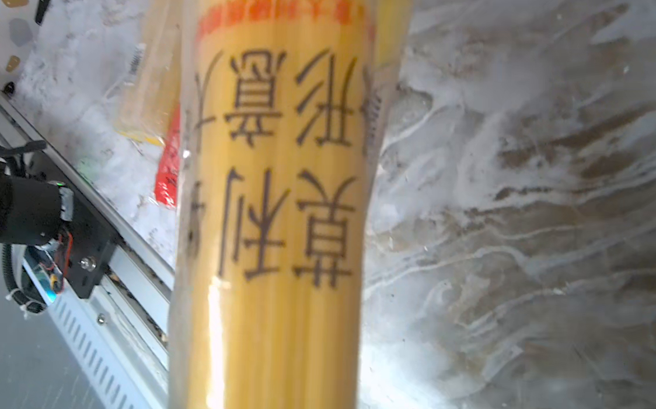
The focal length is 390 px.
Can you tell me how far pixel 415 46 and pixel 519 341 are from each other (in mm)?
165

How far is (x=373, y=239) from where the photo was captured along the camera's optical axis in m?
0.249

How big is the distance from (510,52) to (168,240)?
0.896ft

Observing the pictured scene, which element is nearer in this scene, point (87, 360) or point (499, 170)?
point (499, 170)

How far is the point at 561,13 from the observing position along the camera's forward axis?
0.226 meters

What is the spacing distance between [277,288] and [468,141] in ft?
0.673

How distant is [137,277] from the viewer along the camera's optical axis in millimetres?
328

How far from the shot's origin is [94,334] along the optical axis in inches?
13.18

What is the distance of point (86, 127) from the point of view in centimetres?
39.8

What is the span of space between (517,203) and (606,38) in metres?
0.086

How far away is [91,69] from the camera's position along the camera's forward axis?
412mm

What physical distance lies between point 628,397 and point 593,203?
0.078m

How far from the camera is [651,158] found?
0.204 m

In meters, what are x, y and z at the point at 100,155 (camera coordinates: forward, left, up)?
(0.380, 0.242, 0.048)

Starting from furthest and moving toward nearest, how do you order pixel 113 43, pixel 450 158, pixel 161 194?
pixel 113 43, pixel 161 194, pixel 450 158

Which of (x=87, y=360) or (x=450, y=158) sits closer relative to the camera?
(x=450, y=158)

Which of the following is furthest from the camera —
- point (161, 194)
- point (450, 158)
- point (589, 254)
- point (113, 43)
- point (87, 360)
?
point (113, 43)

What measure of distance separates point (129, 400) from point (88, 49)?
0.367 meters

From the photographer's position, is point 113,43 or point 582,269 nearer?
point 582,269

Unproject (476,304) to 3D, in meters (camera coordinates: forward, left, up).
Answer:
(0.222, -0.073, -0.048)

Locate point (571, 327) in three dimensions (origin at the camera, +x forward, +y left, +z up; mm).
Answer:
(206, -108, -52)

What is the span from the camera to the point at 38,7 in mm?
528

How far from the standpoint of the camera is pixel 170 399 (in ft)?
0.192
